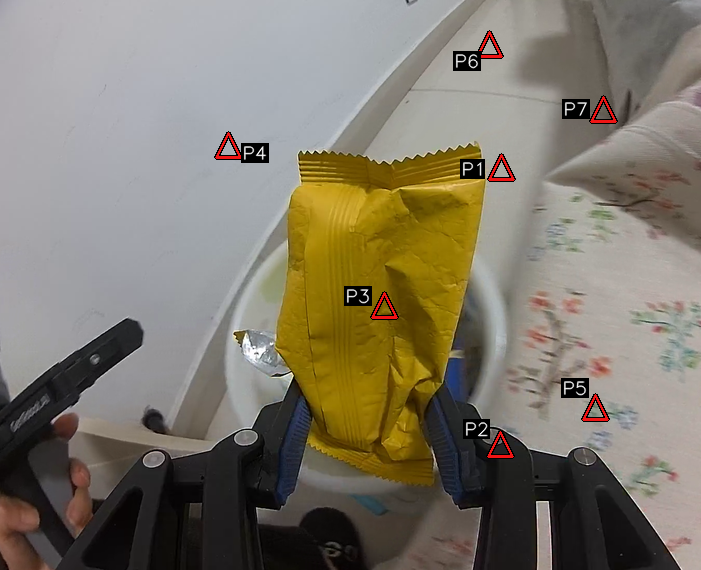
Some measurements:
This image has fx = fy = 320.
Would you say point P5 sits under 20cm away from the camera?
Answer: Yes.
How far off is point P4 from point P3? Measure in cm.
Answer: ~50.9cm.
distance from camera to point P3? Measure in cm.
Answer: ~9.0cm.
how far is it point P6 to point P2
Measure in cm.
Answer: ~123.4cm.
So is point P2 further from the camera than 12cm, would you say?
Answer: No.
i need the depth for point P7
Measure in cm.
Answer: ~52.0cm.
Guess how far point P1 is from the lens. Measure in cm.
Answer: ~56.1cm.
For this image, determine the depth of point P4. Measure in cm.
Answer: ~48.0cm.
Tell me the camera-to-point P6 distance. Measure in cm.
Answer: ~80.4cm.
